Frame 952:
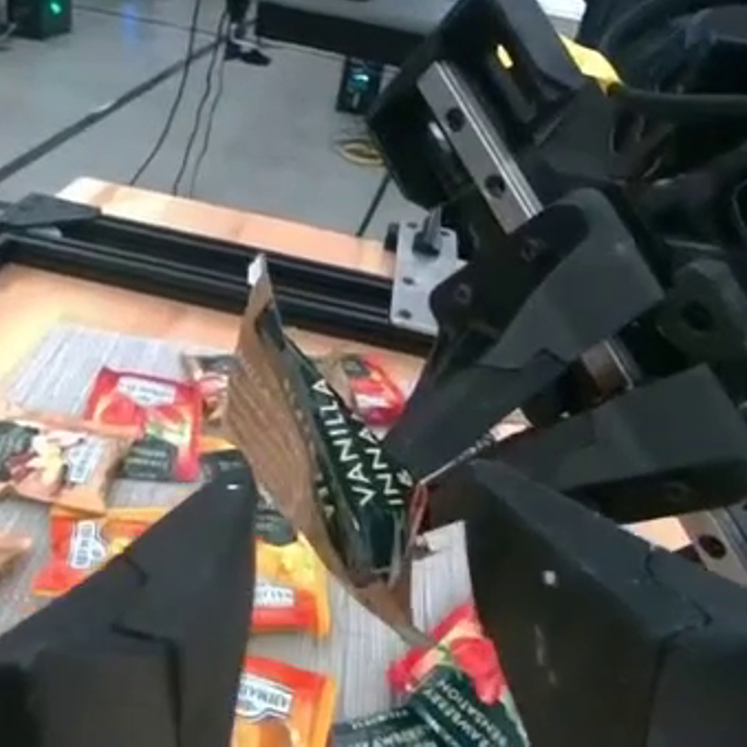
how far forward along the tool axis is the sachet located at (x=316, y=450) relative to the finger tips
29 millimeters

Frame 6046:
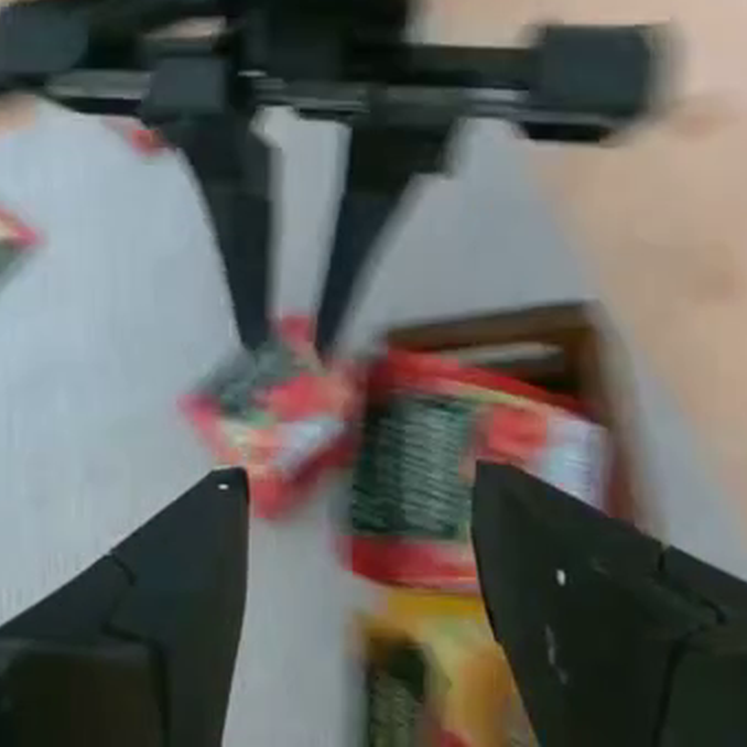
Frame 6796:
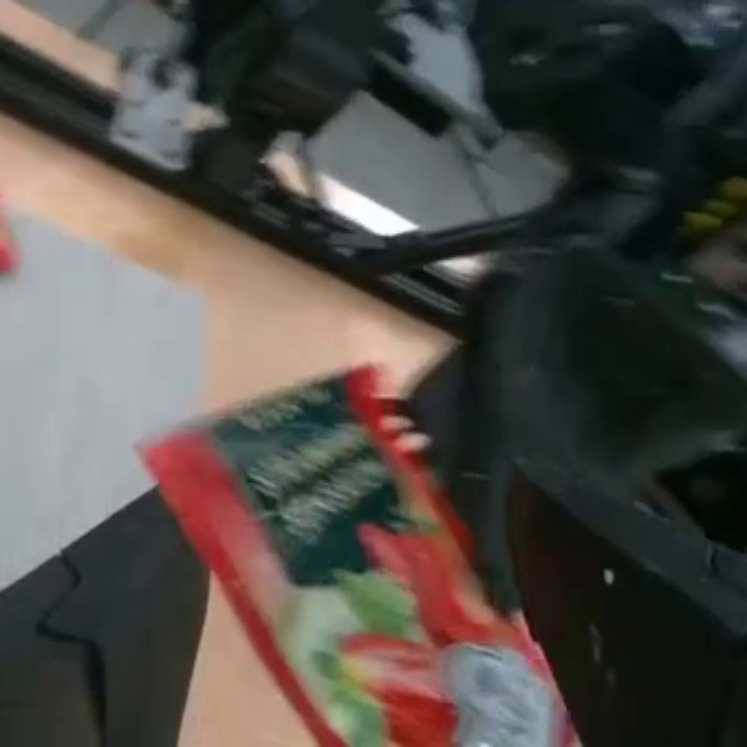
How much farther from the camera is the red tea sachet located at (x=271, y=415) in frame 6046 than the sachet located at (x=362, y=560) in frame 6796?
189 millimeters

